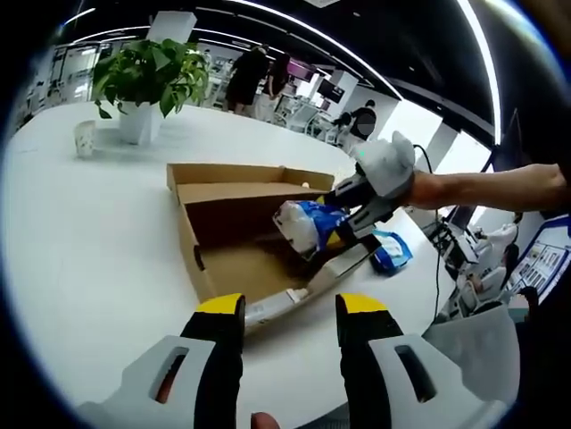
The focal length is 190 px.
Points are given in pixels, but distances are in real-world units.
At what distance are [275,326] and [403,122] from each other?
6008 millimetres

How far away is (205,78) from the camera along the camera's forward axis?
41.3cm

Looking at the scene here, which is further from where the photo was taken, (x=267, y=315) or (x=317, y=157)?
(x=317, y=157)

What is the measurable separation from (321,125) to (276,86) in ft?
3.689

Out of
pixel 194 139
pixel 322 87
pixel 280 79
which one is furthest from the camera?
pixel 322 87

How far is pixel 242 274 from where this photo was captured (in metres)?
0.257

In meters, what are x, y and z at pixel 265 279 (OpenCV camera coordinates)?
(-0.040, 0.098, 0.268)

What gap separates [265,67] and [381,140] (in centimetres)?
278.8

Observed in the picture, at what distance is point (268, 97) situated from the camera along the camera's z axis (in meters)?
2.449

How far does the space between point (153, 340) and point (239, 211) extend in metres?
0.211

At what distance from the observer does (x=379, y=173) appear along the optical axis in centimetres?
20.8

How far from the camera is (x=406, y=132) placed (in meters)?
4.346

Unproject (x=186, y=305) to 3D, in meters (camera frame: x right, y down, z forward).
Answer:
(-0.131, 0.114, 0.188)

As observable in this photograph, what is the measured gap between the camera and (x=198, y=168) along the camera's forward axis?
12.86 inches

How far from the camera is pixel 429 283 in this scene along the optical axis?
45.5 cm

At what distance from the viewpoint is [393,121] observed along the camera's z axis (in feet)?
15.278

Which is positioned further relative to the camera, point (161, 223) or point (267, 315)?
point (161, 223)
